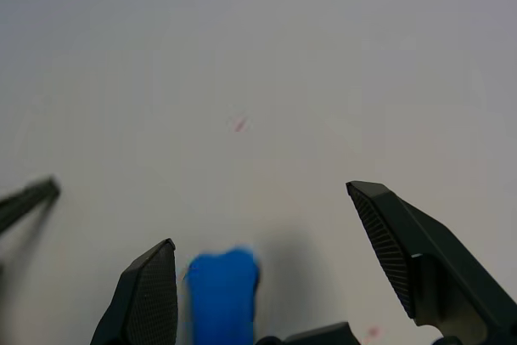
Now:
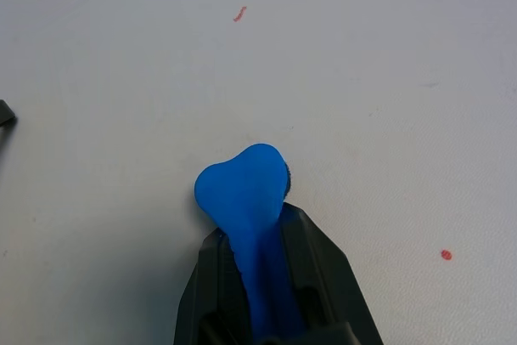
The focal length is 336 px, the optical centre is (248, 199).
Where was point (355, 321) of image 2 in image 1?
on the gripper
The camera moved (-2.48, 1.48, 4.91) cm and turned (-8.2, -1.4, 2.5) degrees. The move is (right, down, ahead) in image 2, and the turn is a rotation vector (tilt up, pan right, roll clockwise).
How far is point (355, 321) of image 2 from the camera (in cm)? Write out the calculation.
Same point in image 1: it moves with the camera, so can't triangulate
Depth ≈ 7.9 cm
